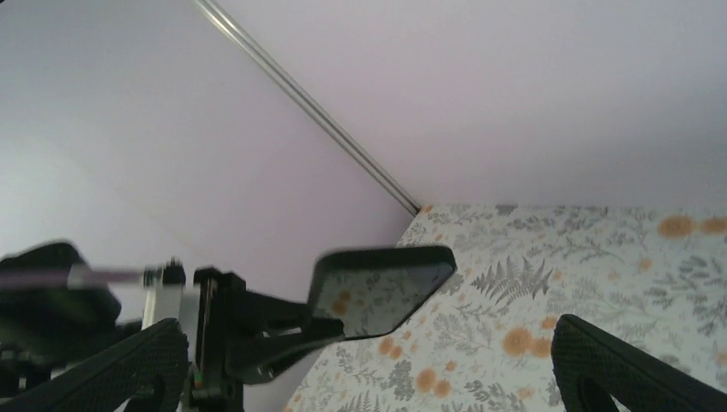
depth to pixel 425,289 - 201 millimeters
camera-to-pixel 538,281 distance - 595 millimeters
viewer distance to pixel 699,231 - 469 millimeters
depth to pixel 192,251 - 827 millimeters
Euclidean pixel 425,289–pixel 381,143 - 740 millimeters
